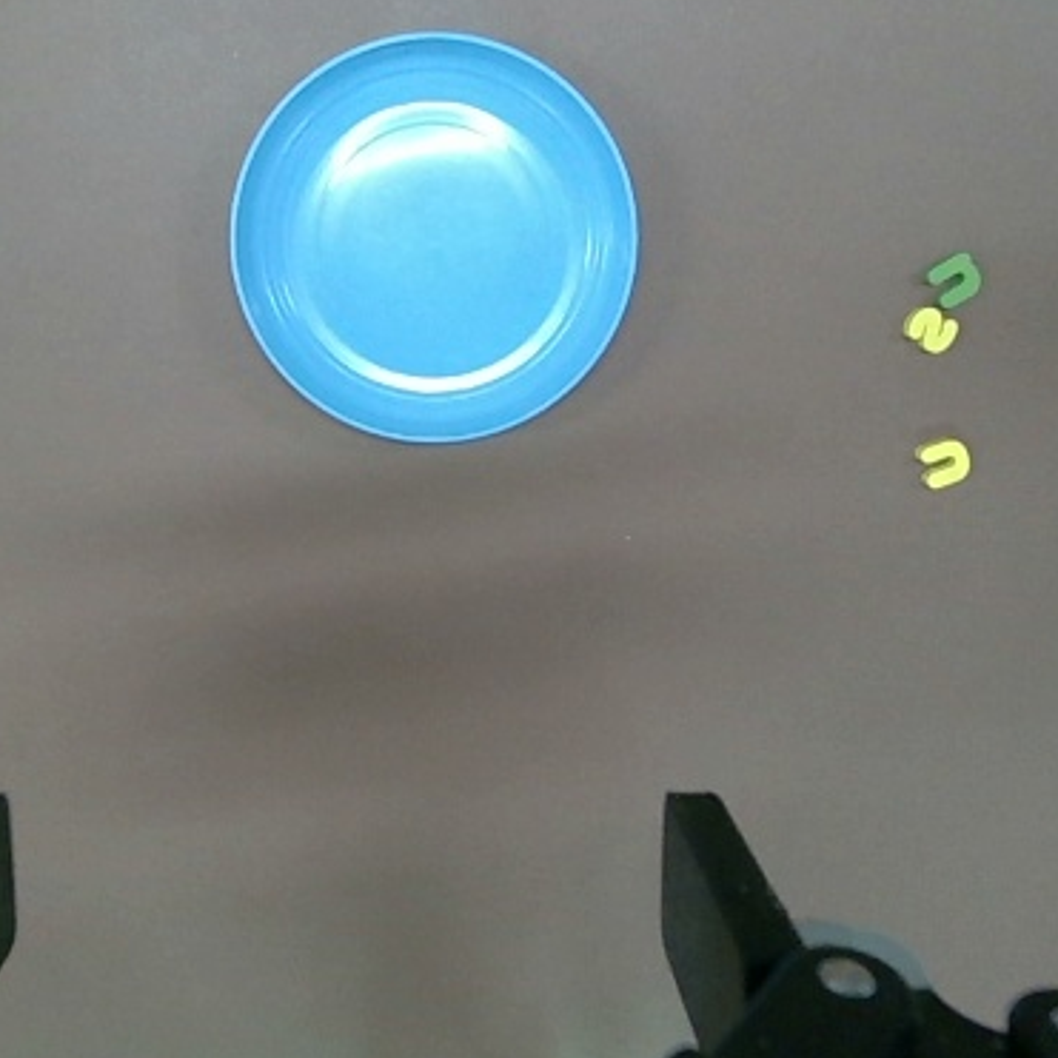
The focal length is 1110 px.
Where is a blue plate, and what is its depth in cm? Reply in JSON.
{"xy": [437, 203], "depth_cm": 55.2}
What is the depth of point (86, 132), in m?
0.548
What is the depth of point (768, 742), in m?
0.608
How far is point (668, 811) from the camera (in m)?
0.147
